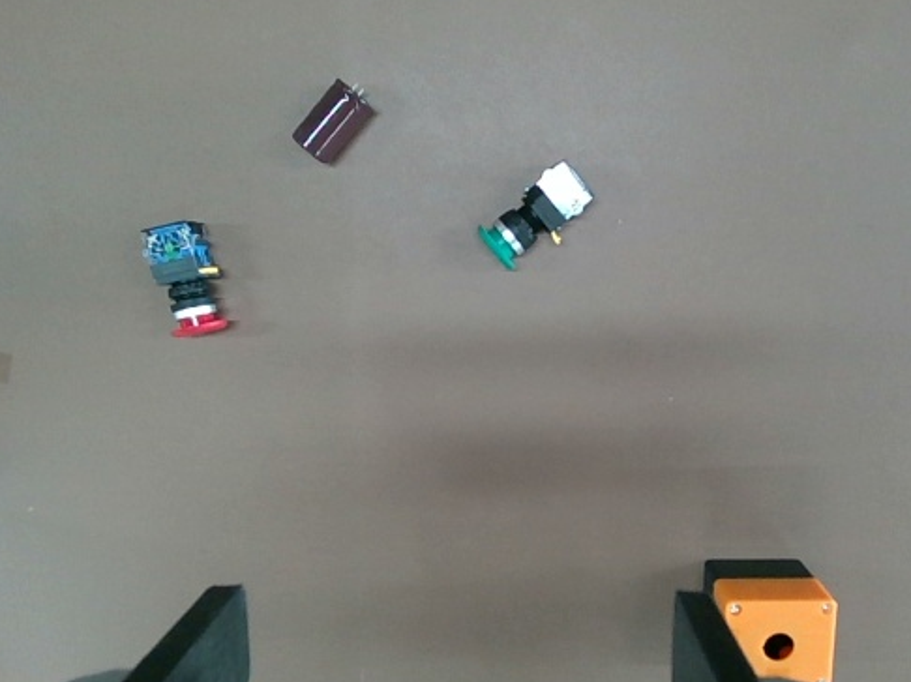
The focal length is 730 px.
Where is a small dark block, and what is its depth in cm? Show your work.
Location: (336, 118)
Edge pixels: (310, 153), (358, 93)
Span in the image = √((358 − 310)² + (153 − 93)²) = 77 px
Actual span ≈ 5.2 cm
Depth = focal length × actual span ÷ span in the image = 730 × 5.2 ÷ 77 = 49.3 cm
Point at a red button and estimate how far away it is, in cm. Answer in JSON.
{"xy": [192, 283], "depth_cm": 50.8}
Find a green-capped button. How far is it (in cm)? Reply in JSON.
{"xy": [535, 214], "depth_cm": 49.3}
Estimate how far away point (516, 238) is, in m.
0.491
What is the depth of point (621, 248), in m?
0.517
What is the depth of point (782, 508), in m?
0.550
